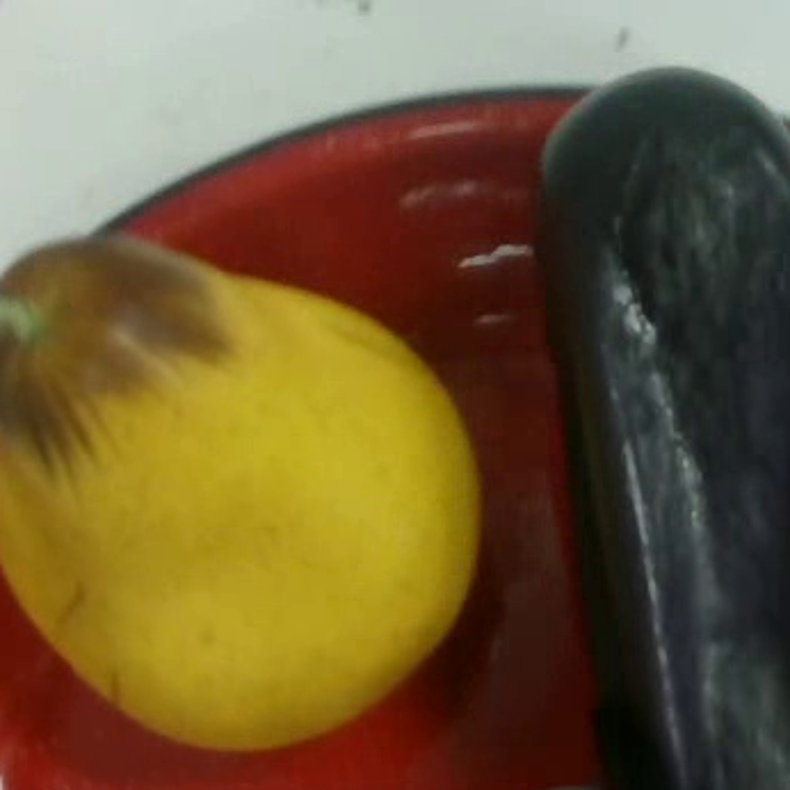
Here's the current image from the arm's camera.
Is the yellow pear more than 5.9 in wide, edge to edge?
No.
